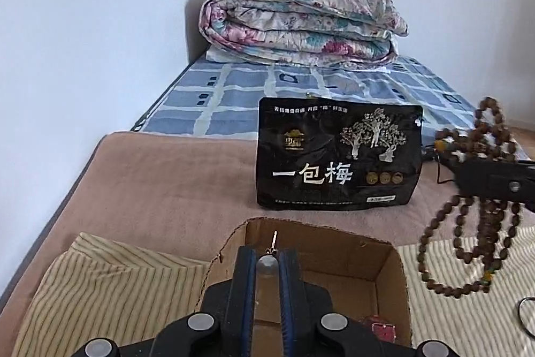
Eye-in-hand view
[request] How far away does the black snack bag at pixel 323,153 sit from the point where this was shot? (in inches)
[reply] 17.2 in.
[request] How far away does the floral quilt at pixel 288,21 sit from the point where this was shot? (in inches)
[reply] 41.5 in.
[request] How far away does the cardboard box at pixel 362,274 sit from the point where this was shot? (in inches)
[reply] 13.6 in.
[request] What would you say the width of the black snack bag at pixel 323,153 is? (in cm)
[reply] 15.1 cm.
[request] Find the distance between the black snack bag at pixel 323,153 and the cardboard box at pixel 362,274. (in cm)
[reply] 16.9 cm.
